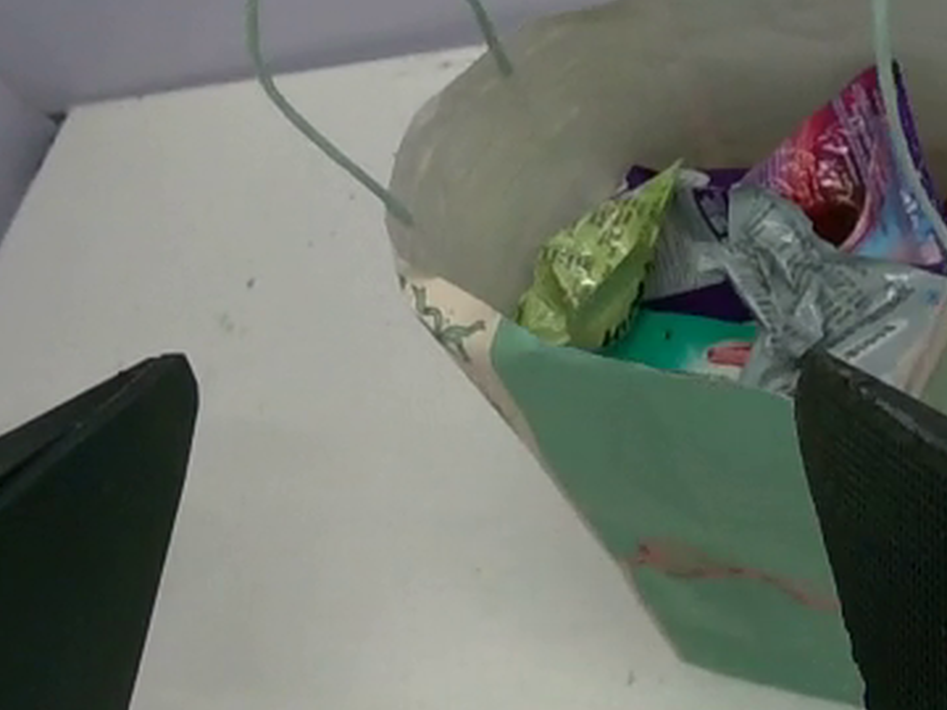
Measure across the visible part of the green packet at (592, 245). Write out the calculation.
Real span ≈ 3.8 cm
Opposite edges: (557, 232), (649, 266)
Apparent span = √((649 − 557)² + (266 − 232)²) = 98 px
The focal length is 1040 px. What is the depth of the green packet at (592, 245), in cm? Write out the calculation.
Depth = focal length × real span / apparent span = 1040 × 3.8 / 98 = 40.3 cm
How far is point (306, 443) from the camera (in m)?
0.647
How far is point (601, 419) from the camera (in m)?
0.297
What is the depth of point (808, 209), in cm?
37.0
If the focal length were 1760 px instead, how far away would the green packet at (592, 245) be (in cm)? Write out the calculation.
Depth = focal length × real span / apparent span = 1760 × 3.8 / 98 = 68.2 cm
